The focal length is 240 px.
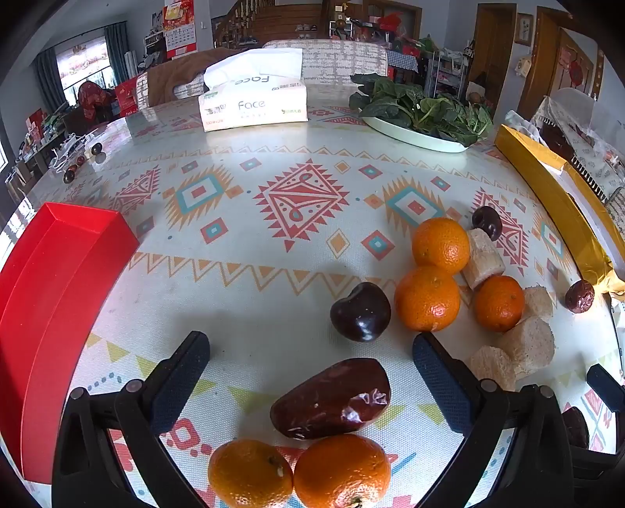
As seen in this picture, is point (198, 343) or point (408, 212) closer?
point (198, 343)

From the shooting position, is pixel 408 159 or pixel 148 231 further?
pixel 408 159

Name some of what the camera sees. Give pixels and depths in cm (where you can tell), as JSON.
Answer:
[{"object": "dark plum", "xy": [361, 313], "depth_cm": 10.0}, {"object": "red date", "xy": [332, 399], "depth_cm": 7.4}, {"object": "tissue box", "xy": [253, 106], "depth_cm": 24.4}, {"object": "red box", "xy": [58, 297]}]

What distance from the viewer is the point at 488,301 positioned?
10.3cm

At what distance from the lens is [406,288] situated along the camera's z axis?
0.10m

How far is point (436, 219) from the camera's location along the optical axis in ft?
0.40

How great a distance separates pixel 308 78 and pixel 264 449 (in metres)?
0.84

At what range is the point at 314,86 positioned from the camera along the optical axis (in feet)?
1.38

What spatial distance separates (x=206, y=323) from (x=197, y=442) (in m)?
0.07

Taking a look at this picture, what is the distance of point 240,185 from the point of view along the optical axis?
192 millimetres

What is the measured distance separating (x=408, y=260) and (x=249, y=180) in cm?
14.4

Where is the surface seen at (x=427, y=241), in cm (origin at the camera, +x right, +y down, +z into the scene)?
(6.3, -1.2, 11.9)

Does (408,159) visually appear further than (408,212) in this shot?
Yes

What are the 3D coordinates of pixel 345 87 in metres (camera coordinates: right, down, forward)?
(0.074, -0.390, 0.424)

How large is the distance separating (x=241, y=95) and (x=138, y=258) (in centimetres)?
22.2

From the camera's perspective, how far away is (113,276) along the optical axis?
0.429 ft

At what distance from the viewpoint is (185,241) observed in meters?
0.15

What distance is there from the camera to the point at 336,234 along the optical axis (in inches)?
6.19
